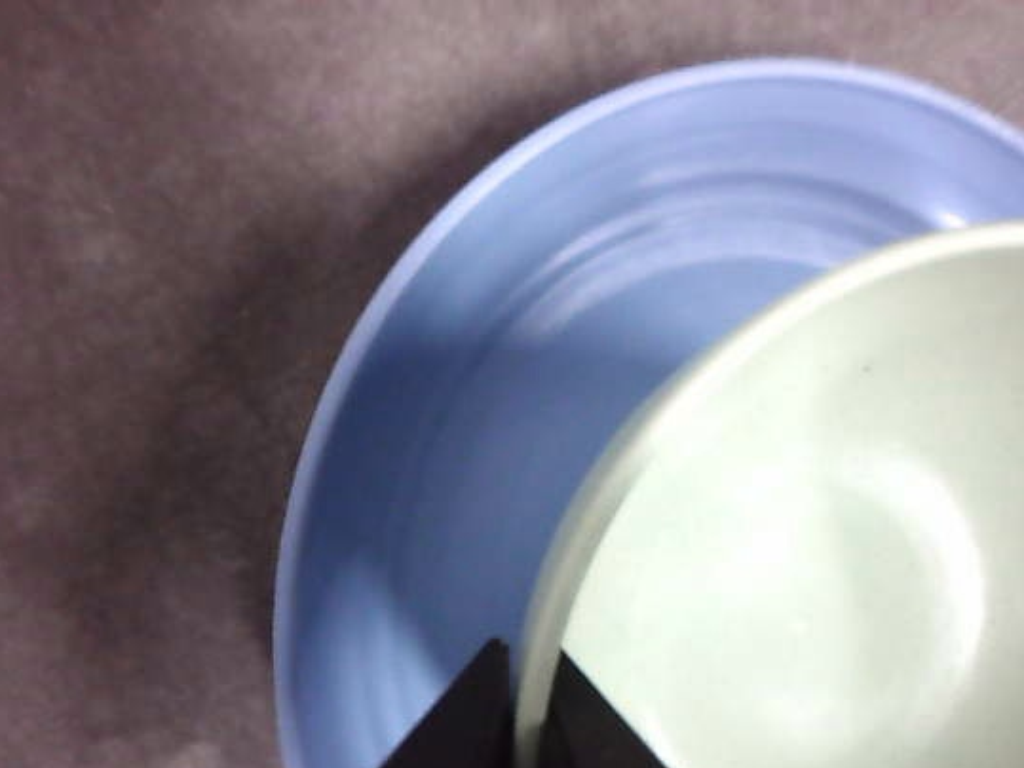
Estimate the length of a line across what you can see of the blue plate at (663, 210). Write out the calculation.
Physical size ≈ 14.7 cm
Opposite edges: (278, 584), (937, 91)
Size in the image = √((937 - 278)² + (584 - 91)²) = 823 px
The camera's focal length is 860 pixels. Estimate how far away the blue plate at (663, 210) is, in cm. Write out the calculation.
Distance from the camera = focal length × physical size / size in the image = 860 × 14.7 / 823 = 15.4 cm
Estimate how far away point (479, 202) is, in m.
0.139
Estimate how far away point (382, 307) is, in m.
0.135
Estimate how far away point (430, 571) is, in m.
0.153
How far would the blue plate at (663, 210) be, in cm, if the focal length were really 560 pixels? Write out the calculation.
Distance from the camera = focal length × physical size / size in the image = 560 × 14.7 / 823 = 10.0 cm
